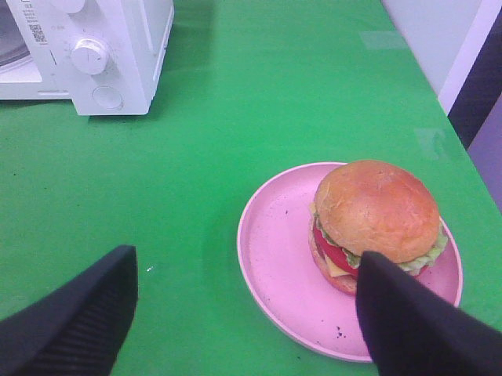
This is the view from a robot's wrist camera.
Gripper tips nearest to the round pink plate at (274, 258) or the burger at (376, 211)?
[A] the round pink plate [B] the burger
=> B
